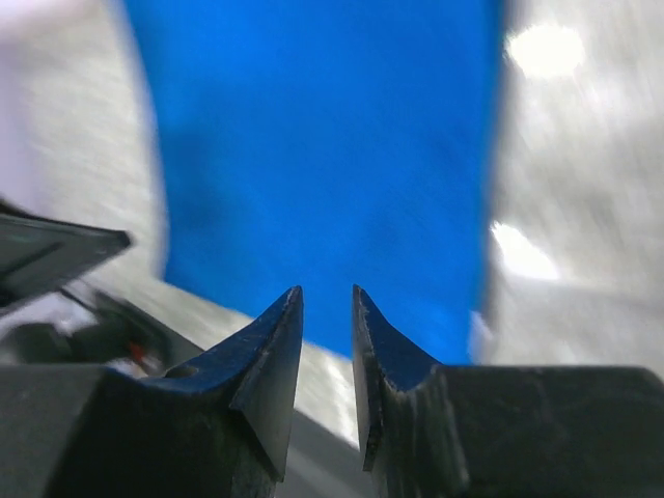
- What's the distance from my viewpoint to pixel (x=350, y=136)? No need to be exact. Say it as you would aloud.
- Twenty-four centimetres
- Estimate how far from the lens pixel (x=221, y=455) is. No need to be exact. Say it as you would aloud.
- Six centimetres
- Tell me which of pixel (x=429, y=138) and pixel (x=597, y=76) sits nearer to the lens.
- Pixel (x=597, y=76)
- What distance is pixel (x=265, y=427) from the camera at? No need to be exact. Say it as you would aloud.
- Nine centimetres
